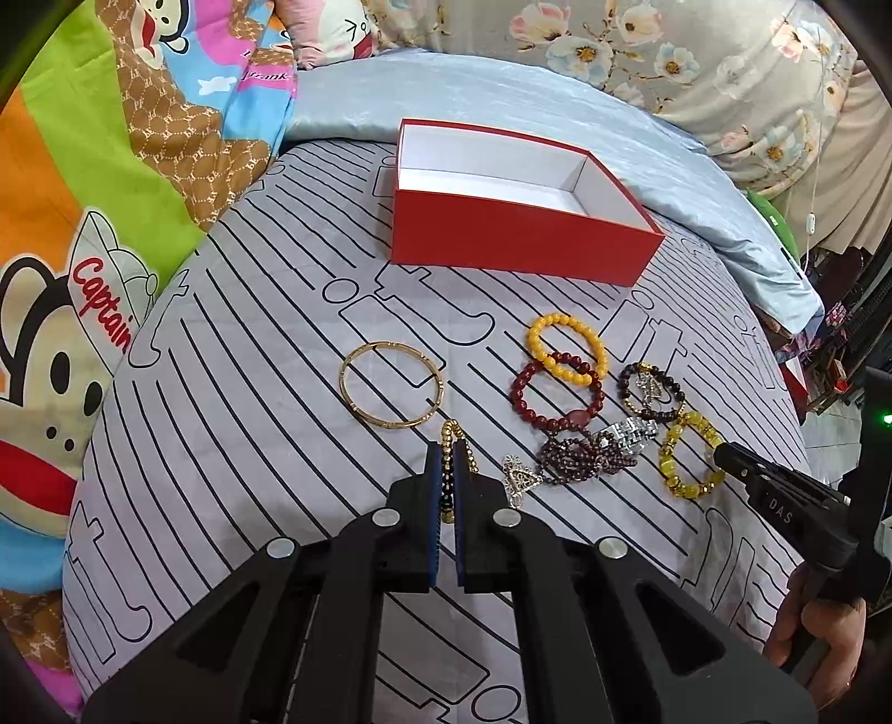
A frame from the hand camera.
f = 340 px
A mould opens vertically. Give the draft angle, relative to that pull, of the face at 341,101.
89 degrees

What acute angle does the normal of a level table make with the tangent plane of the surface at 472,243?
0 degrees

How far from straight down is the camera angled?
33 degrees

